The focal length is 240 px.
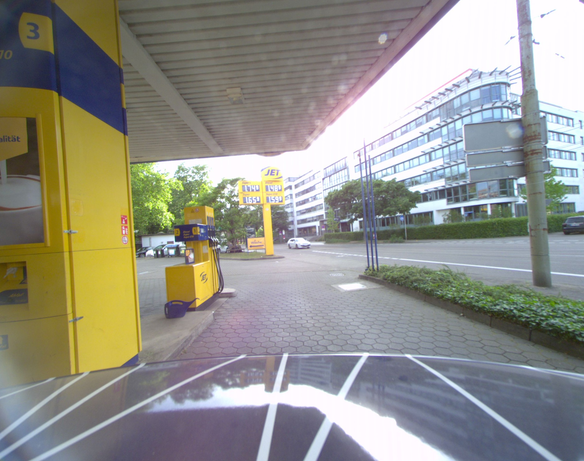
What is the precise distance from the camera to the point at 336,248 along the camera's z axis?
95.5 feet

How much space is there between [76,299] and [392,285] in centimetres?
652

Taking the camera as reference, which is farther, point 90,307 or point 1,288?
point 90,307

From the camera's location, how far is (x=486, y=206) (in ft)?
121

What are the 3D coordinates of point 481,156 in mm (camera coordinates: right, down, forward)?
(5027, -1959, 6476)

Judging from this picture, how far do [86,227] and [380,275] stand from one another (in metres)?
7.58

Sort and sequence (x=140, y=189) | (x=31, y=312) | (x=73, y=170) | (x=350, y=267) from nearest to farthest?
1. (x=31, y=312)
2. (x=73, y=170)
3. (x=350, y=267)
4. (x=140, y=189)

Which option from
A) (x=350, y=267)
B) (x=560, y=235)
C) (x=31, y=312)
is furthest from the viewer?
(x=560, y=235)

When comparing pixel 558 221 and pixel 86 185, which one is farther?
pixel 558 221

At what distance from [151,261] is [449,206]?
3980 cm

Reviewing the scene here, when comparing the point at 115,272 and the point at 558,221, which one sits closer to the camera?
the point at 115,272

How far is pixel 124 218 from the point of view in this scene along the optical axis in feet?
8.84

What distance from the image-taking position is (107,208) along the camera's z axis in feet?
8.01

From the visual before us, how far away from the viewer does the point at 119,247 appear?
7.83 feet

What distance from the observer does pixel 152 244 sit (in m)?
35.3

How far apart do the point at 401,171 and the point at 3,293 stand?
48.0 meters

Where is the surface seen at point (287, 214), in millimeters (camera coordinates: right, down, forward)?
(-1453, -4658, 69652)

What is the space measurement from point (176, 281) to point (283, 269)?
873 cm

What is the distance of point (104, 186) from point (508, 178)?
8.66 m

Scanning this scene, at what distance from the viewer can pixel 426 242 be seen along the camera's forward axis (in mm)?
27476

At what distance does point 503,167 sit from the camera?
641 cm

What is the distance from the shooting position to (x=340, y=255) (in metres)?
19.9

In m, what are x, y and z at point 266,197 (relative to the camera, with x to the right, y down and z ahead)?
(-2.27, -2.87, 20.84)
